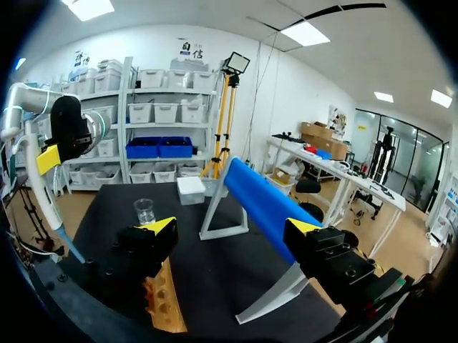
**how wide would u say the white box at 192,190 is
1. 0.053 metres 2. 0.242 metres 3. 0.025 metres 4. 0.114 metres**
4. 0.114 metres

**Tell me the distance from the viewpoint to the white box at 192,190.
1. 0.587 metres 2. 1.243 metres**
1. 0.587 metres

